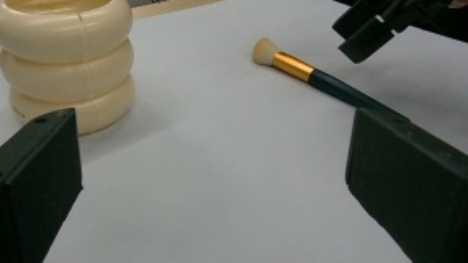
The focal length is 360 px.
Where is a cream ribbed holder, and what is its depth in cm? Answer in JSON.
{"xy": [63, 20], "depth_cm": 22.7}
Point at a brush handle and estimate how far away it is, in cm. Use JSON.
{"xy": [323, 80], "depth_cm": 35.0}
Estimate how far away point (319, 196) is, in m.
0.239
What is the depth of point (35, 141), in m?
0.078
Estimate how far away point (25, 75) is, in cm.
24.4
